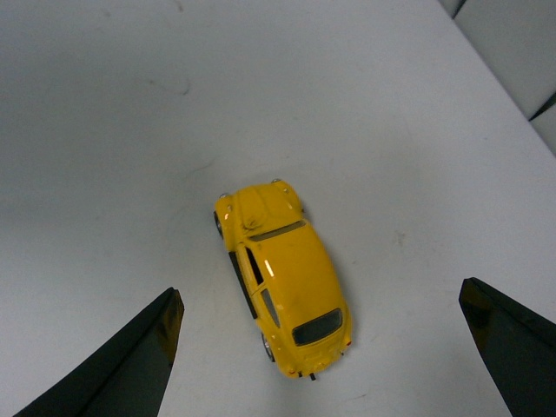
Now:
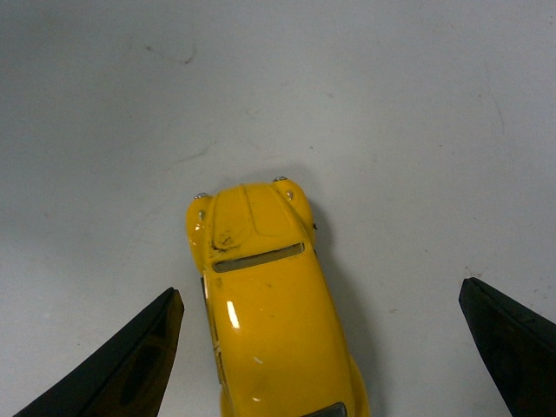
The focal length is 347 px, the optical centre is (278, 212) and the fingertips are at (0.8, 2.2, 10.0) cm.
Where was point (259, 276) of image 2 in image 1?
[283, 240]
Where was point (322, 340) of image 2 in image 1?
[326, 275]
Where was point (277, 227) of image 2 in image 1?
[283, 211]
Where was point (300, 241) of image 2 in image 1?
[299, 219]
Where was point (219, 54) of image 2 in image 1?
[209, 87]
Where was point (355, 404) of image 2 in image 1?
[345, 311]
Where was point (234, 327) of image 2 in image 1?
[274, 274]
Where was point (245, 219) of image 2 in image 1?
[262, 208]
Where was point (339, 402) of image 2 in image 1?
[338, 308]
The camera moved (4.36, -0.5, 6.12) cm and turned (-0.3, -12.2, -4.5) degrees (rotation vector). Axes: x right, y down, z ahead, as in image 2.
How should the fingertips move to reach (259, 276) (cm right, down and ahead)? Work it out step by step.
In image 1: (283, 240)
Lens distortion: small
With the camera's turn undone = (283, 240) rotated by (0.3, 12.2, 4.5) degrees = (356, 242)
Parallax in x = 356 − 259 = 97 px
Pixels from centre = 356 − 278 = 78 px
Depth = (focal length × move right − pixels from centre × move ahead) ÷ parallax = (347 × 4.36 − 78 × 6.12) ÷ 97 = (1512.92 − 477.36) ÷ 97 = 1035.56 ÷ 97 = 10.7 cm
Right of the camera = (x − centre x) × depth ÷ focal length = (259 − 278) × 10.7 ÷ 347 = -0.6 cm
Down from the camera = (y − centre y) × depth ÷ focal length = (276 − 212) × 10.7 ÷ 347 = 2.0 cm
Offset = (right, down, depth) − fingertips = (-0.6, 2.0, 10.7) − (0.8, 2.2, 10.0) = (-1.4, -0.2, 0.7) cm
If I closed now, would that point be between the fingertips? maybe
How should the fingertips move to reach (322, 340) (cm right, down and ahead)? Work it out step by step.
In image 1: (326, 275)
Lens distortion: small
With the camera's turn undone = (326, 275) rotated by (0.3, 12.2, 4.5) degrees = (399, 283)
Parallax in x = 399 − 322 = 77 px
Pixels from centre = 399 − 278 = 121 px
Depth = (focal length × move right − pixels from centre × move ahead) ÷ parallax = (347 × 4.36 − 121 × 6.12) ÷ 77 = (1512.92 − 740.52) ÷ 77 = 772.4 ÷ 77 = 10.0 cm
Right of the camera = (x − centre x) × depth ÷ focal length = (322 − 278) × 10.0 ÷ 347 = 1.3 cm
Down from the camera = (y − centre y) × depth ÷ focal length = (340 − 212) × 10.0 ÷ 347 = 3.7 cm
Offset = (right, down, depth) − fingertips = (1.3, 3.7, 10.0) − (0.8, 2.2, 10.0) = (0.5, 1.5, 0.0) cm
If I closed now, would that point be between the fingertips? maybe
